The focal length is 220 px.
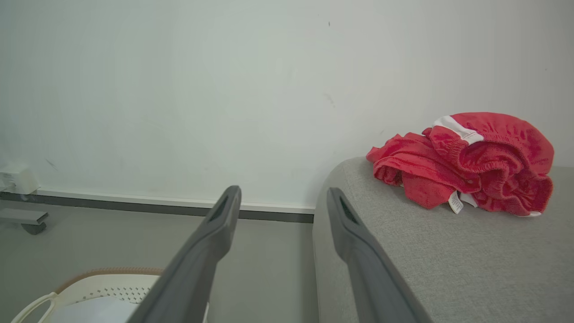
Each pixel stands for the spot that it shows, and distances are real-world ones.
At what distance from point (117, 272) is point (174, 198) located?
1.149 ft

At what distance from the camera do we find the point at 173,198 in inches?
29.88

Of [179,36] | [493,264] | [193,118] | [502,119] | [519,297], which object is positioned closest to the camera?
[519,297]

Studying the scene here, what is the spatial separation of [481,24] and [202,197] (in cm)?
88.0

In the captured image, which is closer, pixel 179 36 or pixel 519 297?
pixel 519 297

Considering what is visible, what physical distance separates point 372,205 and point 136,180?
74.3cm

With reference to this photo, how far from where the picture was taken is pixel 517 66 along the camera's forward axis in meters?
0.494

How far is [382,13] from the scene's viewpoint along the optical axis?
463 mm

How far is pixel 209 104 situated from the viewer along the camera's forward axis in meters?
0.586

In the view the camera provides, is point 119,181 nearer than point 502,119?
No

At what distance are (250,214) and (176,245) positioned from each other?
25.0 cm

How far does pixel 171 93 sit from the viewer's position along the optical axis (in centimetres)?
57.4

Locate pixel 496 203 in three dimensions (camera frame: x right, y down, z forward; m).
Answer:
(0.289, 0.034, 0.290)

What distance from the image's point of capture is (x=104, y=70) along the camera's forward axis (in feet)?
1.801

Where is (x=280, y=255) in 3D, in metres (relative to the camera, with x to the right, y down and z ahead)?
(-0.018, 0.232, 0.662)

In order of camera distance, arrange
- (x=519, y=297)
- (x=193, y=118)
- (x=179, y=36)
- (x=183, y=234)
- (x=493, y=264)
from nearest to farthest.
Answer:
(x=519, y=297) < (x=493, y=264) < (x=179, y=36) < (x=193, y=118) < (x=183, y=234)

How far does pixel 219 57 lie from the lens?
20.66 inches

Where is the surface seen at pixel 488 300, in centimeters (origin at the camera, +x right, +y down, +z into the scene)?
(19.8, 11.9, 20.2)

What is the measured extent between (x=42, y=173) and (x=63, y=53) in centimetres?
46.5

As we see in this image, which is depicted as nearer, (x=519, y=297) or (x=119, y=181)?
(x=519, y=297)

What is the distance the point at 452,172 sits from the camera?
0.974 feet

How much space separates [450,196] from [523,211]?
9.3cm

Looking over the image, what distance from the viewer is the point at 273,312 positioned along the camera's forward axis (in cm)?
52.1
